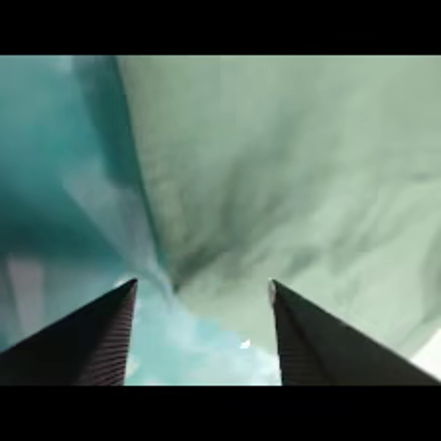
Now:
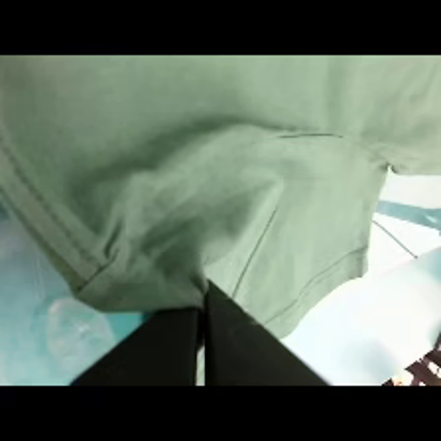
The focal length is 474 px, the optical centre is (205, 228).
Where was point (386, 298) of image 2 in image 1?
out of view
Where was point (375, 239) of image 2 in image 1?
out of view
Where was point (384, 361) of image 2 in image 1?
out of view
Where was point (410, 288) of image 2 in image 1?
out of view
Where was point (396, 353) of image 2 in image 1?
out of view
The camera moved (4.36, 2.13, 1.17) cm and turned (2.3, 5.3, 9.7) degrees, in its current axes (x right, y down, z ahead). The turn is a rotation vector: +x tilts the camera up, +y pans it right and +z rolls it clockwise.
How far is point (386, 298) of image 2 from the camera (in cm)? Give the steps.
Same point in image 1: out of view, so can't triangulate
Depth by eye ≈ 41.8 cm
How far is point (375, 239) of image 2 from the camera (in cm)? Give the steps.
Same point in image 1: out of view, so can't triangulate
Depth by eye ≈ 36.2 cm
